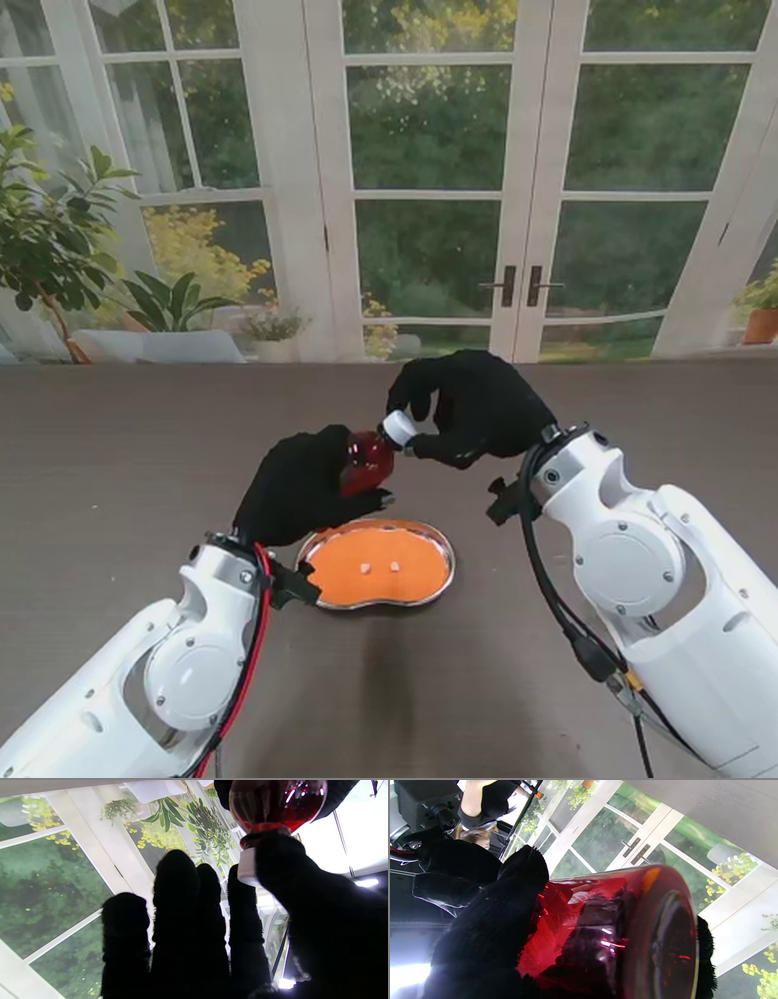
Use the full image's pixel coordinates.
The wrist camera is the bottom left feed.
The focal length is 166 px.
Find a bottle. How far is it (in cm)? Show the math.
Pixel: (276, 805)
Endpoints: (230, 806), (321, 806)
Apparent span = 321 - 230 = 91 px
Real span ≈ 5.1 cm
Depth = focal length * real span / apparent span = 166 * 5.1 / 91 = 9.3 cm
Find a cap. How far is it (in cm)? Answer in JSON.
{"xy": [246, 868], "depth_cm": 9.3}
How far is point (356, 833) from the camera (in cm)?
208.1
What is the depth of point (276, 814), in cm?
9.2
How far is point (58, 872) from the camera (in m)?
0.366
